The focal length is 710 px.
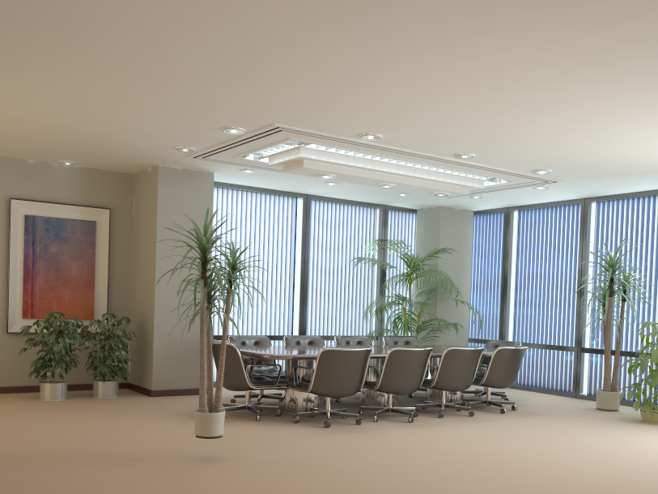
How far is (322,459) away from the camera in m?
5.85

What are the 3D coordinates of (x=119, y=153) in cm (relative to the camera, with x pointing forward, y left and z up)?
(885, 254, 112)

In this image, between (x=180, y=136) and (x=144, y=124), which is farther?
(x=180, y=136)

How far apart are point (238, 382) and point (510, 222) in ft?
20.7

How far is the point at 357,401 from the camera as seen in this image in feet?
31.2

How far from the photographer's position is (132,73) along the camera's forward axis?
18.7ft

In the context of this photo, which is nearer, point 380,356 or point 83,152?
point 380,356

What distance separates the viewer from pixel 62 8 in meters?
4.51

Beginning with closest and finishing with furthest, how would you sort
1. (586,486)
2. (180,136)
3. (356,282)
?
(586,486), (180,136), (356,282)

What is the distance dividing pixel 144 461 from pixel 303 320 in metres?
5.96

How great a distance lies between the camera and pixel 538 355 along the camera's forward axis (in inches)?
454

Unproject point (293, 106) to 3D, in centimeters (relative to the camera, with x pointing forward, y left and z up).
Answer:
(648, 31, 123)

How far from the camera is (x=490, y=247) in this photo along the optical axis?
1256 centimetres

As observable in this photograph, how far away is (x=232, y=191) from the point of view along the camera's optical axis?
11.0 meters

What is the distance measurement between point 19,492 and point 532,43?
4444 mm

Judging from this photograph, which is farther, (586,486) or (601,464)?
(601,464)

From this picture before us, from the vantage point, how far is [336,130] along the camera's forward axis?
288 inches

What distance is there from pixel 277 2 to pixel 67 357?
6.84 meters

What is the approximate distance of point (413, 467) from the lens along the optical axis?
18.6 feet

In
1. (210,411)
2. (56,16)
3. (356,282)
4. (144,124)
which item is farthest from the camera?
(356,282)

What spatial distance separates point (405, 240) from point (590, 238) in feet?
9.93

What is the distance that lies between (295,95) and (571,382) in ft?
23.4

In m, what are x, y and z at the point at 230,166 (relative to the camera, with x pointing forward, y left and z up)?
(9.42, 1.28, 1.03)
